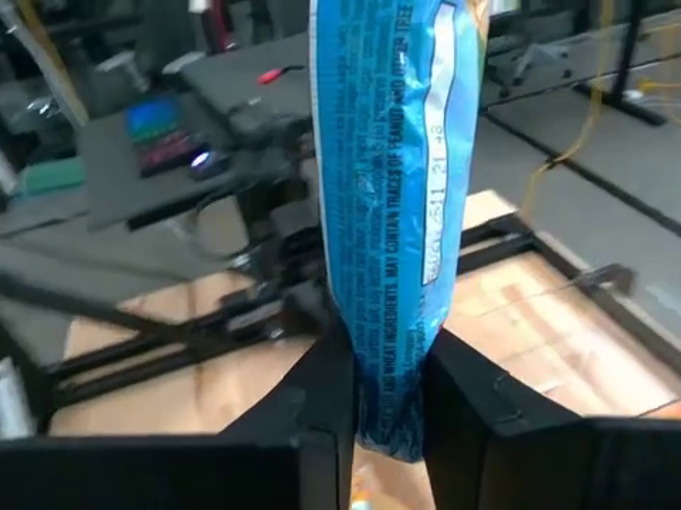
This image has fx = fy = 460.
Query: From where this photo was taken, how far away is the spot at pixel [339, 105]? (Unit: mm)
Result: Somewhere near 76 millimeters.
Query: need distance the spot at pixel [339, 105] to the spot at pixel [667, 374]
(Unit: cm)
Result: About 61.1 centimeters, straight-line.
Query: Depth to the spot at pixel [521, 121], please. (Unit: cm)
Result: Depth: 290.8 centimeters.
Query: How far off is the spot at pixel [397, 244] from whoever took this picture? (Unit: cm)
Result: Estimated at 7.9 centimeters.
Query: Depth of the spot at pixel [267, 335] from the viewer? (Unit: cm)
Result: I'd estimate 65.0 centimeters.
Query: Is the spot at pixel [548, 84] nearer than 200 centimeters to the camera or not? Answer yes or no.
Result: no
